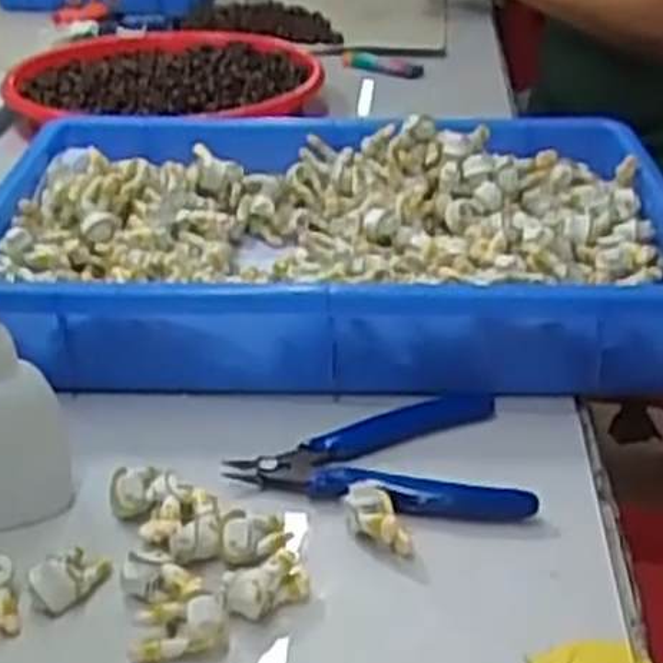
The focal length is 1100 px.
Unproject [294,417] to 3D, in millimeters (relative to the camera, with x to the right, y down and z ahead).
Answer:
(-17, 40, 517)

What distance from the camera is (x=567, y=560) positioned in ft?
1.403

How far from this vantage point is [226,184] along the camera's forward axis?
27.14 inches

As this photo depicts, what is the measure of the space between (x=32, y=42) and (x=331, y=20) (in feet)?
1.092

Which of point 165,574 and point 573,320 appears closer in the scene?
point 165,574

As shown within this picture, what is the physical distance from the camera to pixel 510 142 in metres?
0.683

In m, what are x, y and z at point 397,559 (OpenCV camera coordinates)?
(0.025, 0.085, 0.423)

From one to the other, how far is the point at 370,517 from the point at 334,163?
1.006 feet

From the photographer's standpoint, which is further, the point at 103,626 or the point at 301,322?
the point at 301,322

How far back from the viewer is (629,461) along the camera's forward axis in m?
1.372

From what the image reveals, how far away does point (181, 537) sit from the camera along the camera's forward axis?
0.417 m

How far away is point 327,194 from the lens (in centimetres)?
67.3

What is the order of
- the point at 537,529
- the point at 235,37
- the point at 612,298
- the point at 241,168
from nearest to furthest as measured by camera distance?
the point at 537,529
the point at 612,298
the point at 241,168
the point at 235,37

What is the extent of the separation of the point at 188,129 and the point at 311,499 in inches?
12.73

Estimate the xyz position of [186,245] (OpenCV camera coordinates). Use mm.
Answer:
(-82, -49, 625)

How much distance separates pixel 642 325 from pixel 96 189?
0.315 m

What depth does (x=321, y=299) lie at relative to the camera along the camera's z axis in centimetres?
48.9

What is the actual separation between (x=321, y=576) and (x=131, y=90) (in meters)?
0.565

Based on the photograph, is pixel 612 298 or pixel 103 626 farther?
pixel 612 298

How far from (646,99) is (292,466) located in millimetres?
885

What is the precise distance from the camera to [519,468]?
1.564 feet

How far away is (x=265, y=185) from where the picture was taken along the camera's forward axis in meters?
0.680

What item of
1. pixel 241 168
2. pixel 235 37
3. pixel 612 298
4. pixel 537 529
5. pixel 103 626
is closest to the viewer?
pixel 103 626
